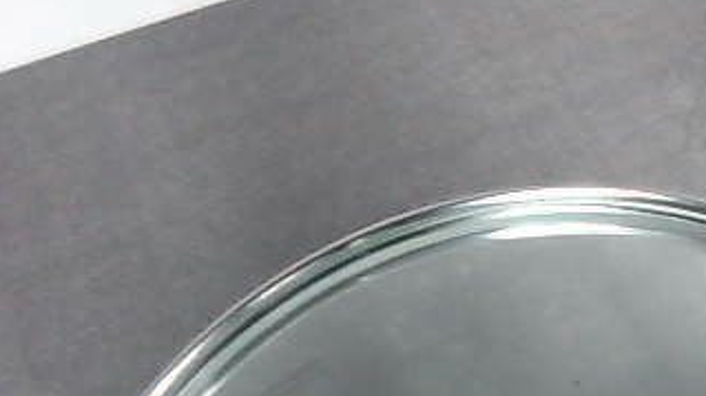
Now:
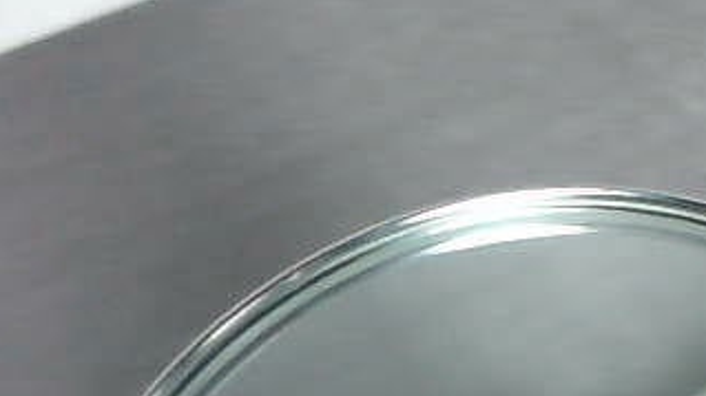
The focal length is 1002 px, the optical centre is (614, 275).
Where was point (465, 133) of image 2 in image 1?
[688, 100]
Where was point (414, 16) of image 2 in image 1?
out of view
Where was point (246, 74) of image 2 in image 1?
[484, 28]
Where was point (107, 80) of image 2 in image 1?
[358, 25]
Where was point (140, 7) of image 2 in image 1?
out of view
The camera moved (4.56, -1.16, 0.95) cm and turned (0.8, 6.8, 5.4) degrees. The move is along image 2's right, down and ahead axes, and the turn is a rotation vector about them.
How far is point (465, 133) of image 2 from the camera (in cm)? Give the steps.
In image 1: (688, 100)
Lens distortion: small
Corrected for the turn = (688, 100) rotated by (-0.8, -6.8, -5.4) degrees = (553, 114)
Parallax in x = 553 - 465 = 88 px
Pixels from centre = 553 - 614 = -61 px
Depth = (focal length * move right - pixels from centre * move ahead) / parallax = (1002 * 4.56 - (-61) * 0.95) / 88 = (4569.12 - (-57.95)) / 88 = 4627.07 / 88 = 52.6 cm
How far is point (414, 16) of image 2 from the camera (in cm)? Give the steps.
In image 1: out of view, so can't triangulate
Depth by eye: about 56.4 cm
